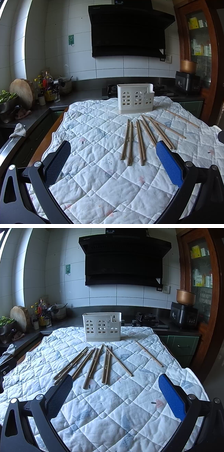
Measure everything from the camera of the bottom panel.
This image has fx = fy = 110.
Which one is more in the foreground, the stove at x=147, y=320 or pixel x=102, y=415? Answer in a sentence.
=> In this photo, of the stove at x=147, y=320 and pixel x=102, y=415, the one closer to the camera is pixel x=102, y=415.
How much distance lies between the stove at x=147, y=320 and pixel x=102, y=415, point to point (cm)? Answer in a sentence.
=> A straight line from the stove at x=147, y=320 to pixel x=102, y=415 would be 94.5 cm long.
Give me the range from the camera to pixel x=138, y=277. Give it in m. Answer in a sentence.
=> From the lens, pixel x=138, y=277 is about 1.027 m away.
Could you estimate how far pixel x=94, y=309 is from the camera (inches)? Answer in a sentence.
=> The range from the camera to pixel x=94, y=309 is 49.2 in.
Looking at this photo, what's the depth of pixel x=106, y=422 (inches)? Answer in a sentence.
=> The depth of pixel x=106, y=422 is 7.1 in.
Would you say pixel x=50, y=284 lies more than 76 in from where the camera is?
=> No
